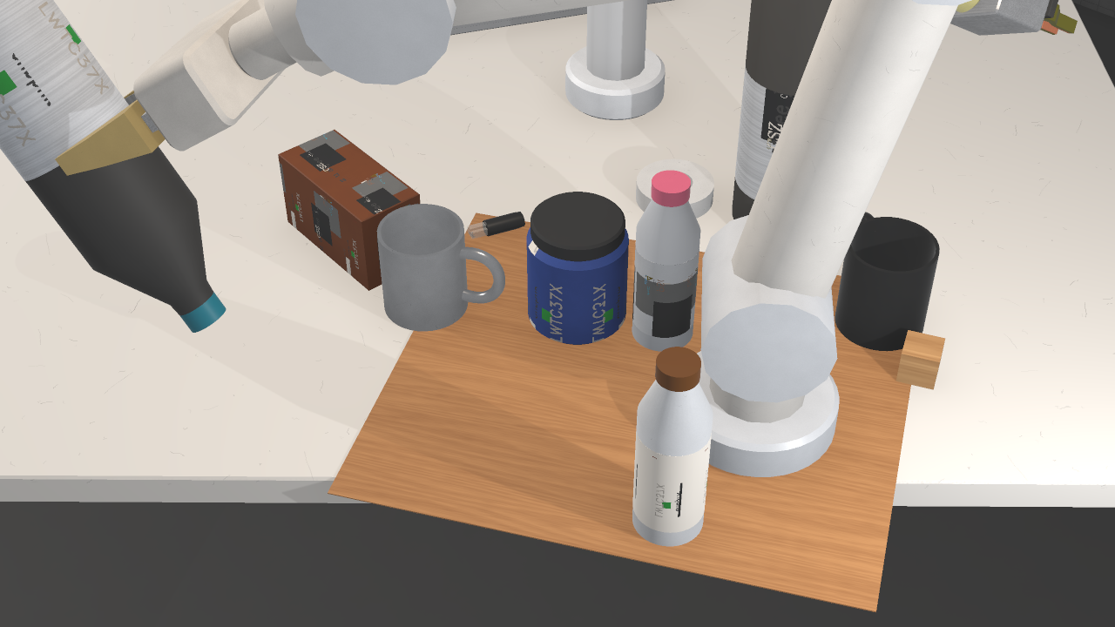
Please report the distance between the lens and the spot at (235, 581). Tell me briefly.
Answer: That's 222 cm.
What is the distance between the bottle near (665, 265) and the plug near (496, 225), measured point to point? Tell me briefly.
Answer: They're about 22 cm apart.
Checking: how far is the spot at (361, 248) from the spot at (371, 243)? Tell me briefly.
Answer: Best guess: 1 cm.
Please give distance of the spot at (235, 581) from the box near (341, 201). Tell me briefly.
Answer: Straight line: 110 cm.
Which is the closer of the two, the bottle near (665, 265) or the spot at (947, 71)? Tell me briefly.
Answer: The bottle near (665, 265) is closer.
